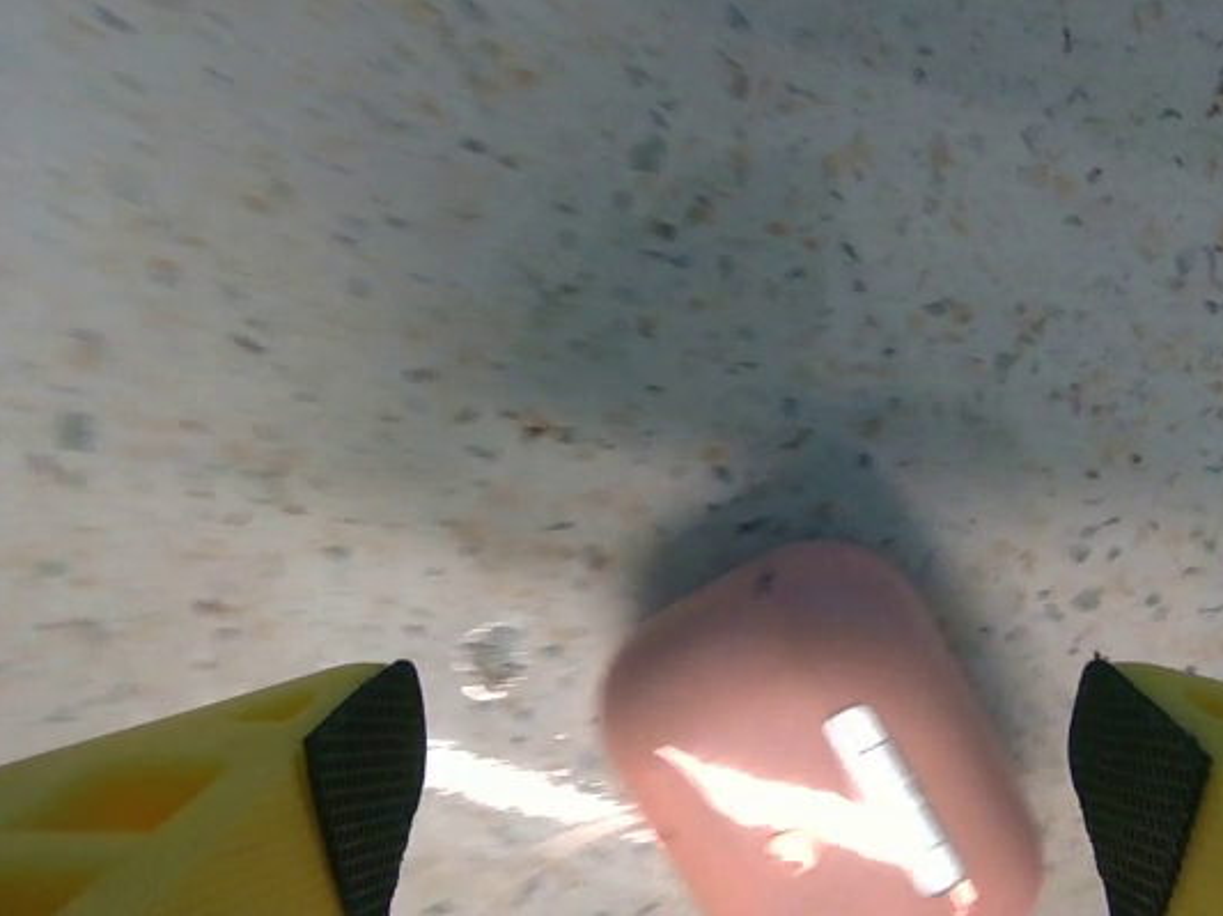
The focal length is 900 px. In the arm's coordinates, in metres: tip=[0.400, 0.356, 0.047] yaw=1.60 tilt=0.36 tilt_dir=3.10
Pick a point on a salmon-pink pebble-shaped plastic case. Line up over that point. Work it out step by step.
Salmon-pink pebble-shaped plastic case: pixel (811, 735)
Where the gripper would land: (742, 650)
Error right in the picture ~ 0.008 m
Error up in the picture ~ -0.010 m
Picture right, in the arm's axes = (cos(yaw), sin(yaw)) = (cos(1.60), sin(1.60)) = (-0.029, 1.000)
Picture up, in the arm's axes = (-sin(yaw), cos(yaw)) = (-1.000, -0.029)
Move = error right * picture right + error up * picture up = 0.008 * (-0.029, 1.000) + (-0.010) * (-1.000, -0.029) = (0.010, 0.008) m
New position = tip + move = (0.400, 0.356) + (0.010, 0.008) = (0.410, 0.364) m
Distance to move = sqrt(0.010**2 + 0.008**2) = 0.013 m
Lined up before the move (within 0.02 m)? 0.013 < 0.02, so yes
